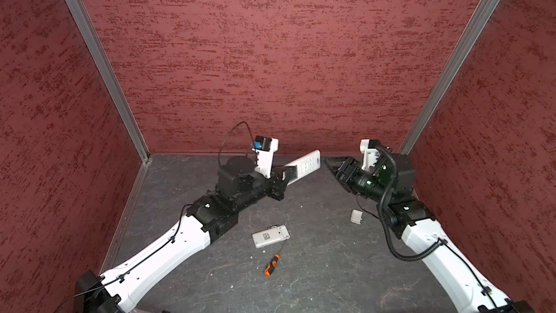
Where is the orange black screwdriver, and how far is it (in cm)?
(272, 264), 88.7 cm
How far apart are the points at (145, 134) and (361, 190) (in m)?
0.95
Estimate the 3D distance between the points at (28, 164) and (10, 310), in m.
0.33
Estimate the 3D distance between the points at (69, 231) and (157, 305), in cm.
33.9
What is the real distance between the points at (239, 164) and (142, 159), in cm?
89.9
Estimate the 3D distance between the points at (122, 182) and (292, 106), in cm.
75.3
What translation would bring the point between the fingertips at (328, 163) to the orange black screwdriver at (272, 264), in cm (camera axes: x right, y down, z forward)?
-15.1, 32.6, 13.1
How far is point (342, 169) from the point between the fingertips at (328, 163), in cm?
9.0
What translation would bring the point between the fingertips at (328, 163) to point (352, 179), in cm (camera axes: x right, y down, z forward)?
4.0, 4.5, -8.4
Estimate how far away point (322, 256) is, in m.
0.93
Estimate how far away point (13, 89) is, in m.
0.60
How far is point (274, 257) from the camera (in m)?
0.92
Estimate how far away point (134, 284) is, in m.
0.42
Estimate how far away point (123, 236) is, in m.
0.99
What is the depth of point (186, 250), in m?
0.49
